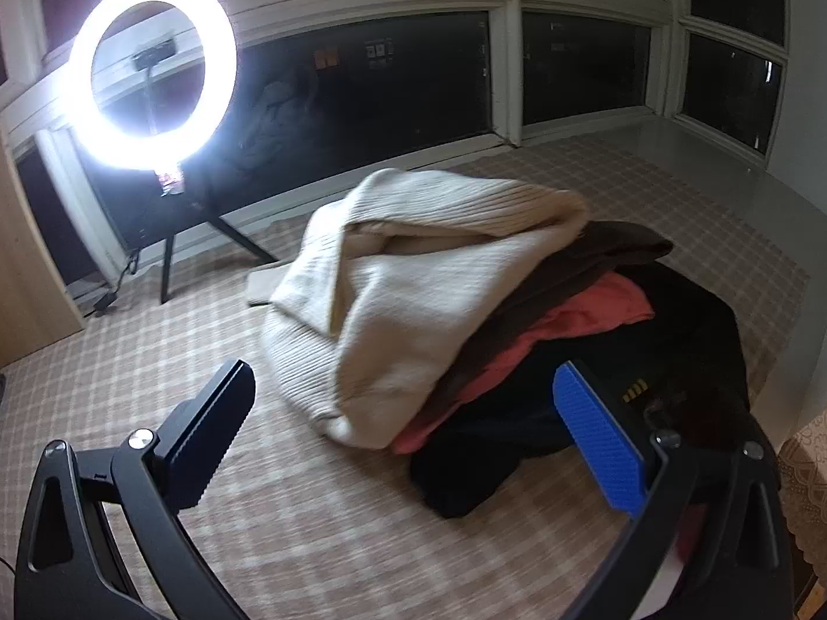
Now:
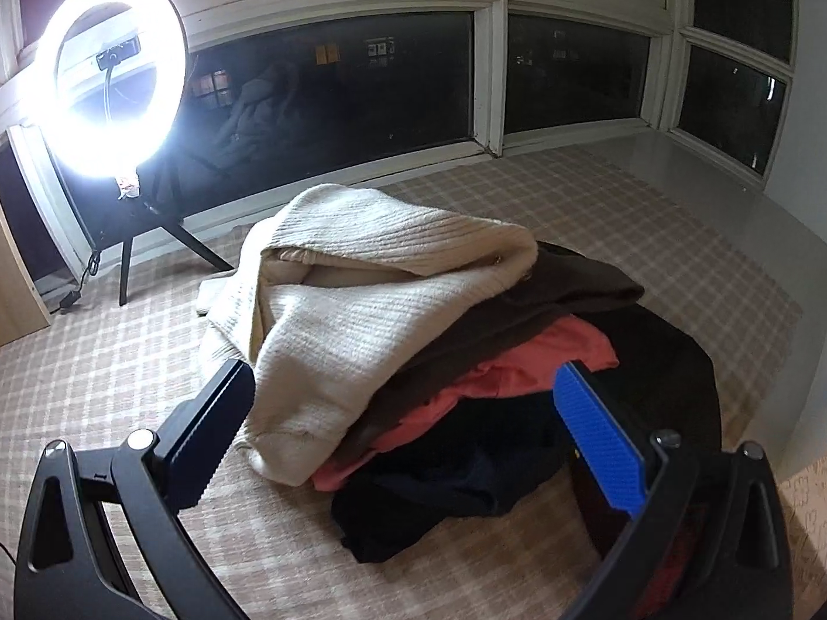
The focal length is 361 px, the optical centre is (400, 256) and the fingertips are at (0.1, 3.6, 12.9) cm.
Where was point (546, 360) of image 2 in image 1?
[602, 306]
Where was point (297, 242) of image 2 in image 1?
[379, 216]
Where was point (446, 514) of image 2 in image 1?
[525, 456]
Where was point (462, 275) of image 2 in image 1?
[533, 233]
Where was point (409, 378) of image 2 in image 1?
[493, 326]
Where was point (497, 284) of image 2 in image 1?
[561, 240]
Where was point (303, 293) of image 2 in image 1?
[387, 261]
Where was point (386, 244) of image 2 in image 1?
[466, 211]
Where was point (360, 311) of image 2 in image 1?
[447, 270]
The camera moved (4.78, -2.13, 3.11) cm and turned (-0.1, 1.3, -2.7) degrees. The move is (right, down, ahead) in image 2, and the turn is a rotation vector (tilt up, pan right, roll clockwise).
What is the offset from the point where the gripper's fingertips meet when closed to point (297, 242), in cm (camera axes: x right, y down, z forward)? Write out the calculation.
Match in image 1: (379, 216)
Lens distortion: small
With the camera's turn undone = (379, 216) rotated by (0.1, -1.3, 2.7) degrees = (373, 214)
Shift in x = 373 − 297 = 76 px
Pixels from centre = 373 − 400 = -27 px
Depth = (focal length × move right − pixels from centre × move ahead) / shift = (361 × 4.78 − (-27) × 3.11) / 76 = (1725.58 − (-83.97)) / 76 = 1809.55 / 76 = 23.8 cm
Right of the camera ≈ -7.0 cm
Down from the camera ≈ -0.9 cm
Offset = (right, down, depth) − fingertips = (-7.0, -0.9, 23.8) − (0.1, 3.6, 12.9) = (-7.1, -4.5, 10.9) cm
Would the fingertips close on that exact spot? no
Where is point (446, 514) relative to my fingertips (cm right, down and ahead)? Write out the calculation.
Match in image 1: (525, 456)
Lens distortion: too large to triangulate
Depth by eye ≈ 21.7 cm
Right of the camera ≈ 3.4 cm
Down from the camera ≈ 19.3 cm
Offset = (right, down, depth) − fingertips = (3.4, 19.3, 21.7) − (0.1, 3.6, 12.9) = (3.3, 15.7, 8.8) cm
Would the fingertips close on that exact spot? no
